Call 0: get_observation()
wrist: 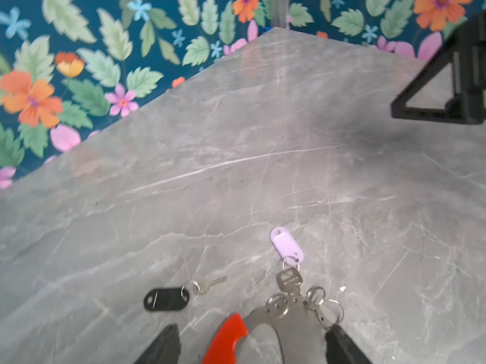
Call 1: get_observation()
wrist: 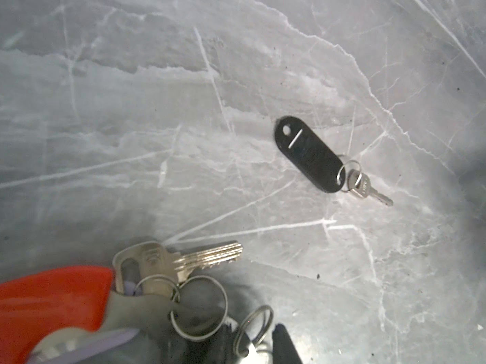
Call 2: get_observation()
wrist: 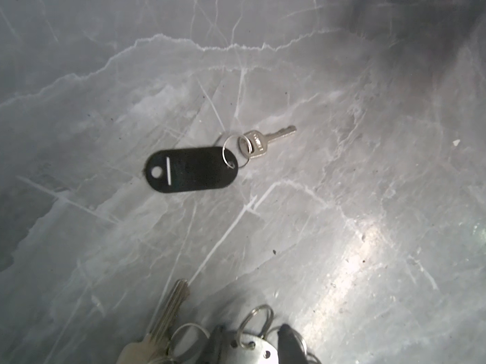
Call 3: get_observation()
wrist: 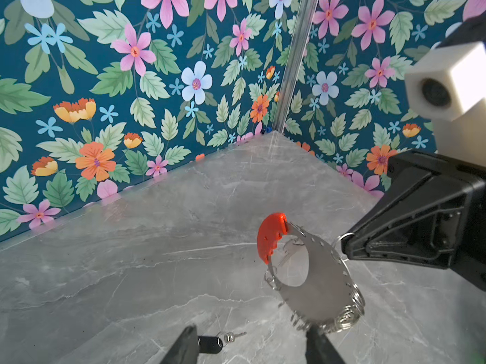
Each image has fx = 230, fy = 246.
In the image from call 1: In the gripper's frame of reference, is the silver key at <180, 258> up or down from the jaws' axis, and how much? Up: 0.025 metres
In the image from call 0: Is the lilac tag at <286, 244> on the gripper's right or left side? Right
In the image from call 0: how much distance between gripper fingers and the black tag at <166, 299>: ~0.169 metres
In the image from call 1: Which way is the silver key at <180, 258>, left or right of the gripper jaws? Left
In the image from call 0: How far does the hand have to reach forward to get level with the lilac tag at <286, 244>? ~0.147 metres
